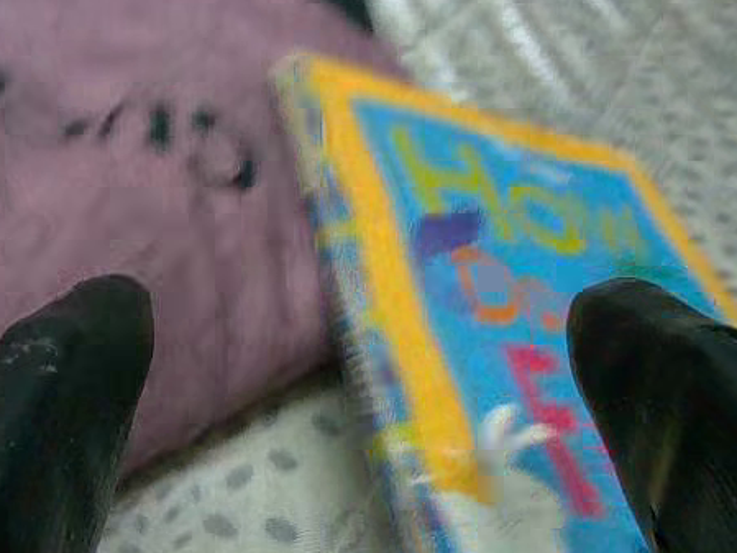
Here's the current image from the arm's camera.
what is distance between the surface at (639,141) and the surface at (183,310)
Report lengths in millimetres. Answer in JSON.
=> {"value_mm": 259}
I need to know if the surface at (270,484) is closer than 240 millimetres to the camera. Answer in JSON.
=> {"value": true}
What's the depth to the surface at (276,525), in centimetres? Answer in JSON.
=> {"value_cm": 15.9}
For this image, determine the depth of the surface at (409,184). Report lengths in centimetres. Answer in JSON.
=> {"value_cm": 20.2}
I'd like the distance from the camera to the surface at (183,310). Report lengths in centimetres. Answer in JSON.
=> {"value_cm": 14.2}
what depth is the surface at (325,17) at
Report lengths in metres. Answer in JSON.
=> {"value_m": 0.283}
